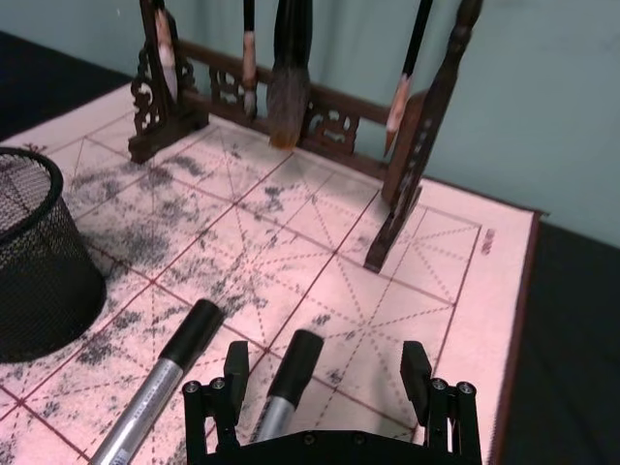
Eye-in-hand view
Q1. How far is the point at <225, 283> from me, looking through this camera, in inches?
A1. Somewhere near 11.3 in.

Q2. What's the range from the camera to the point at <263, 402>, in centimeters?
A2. The depth is 22.7 cm.

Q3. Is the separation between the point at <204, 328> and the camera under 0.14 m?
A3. no

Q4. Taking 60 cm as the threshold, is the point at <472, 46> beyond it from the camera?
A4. no

